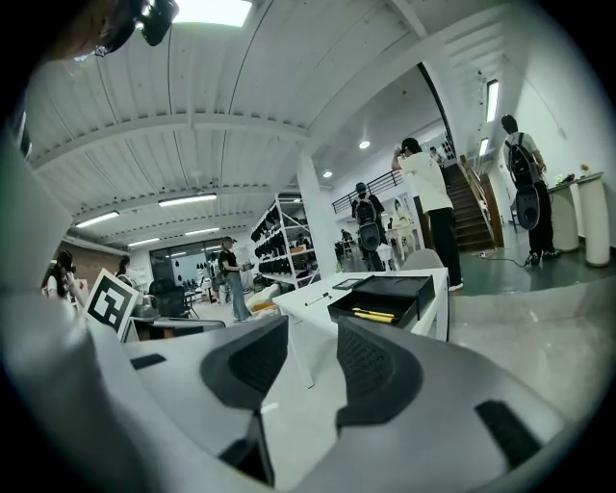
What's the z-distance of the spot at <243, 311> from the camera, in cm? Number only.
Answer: 244.9
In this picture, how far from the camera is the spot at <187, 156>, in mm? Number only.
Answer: 1769
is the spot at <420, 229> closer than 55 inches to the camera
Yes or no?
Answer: no
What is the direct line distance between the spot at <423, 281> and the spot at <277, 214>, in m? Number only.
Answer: 2.167
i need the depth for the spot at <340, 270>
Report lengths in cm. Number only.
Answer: 110.6
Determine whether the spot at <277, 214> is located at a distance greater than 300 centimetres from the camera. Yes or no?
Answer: no
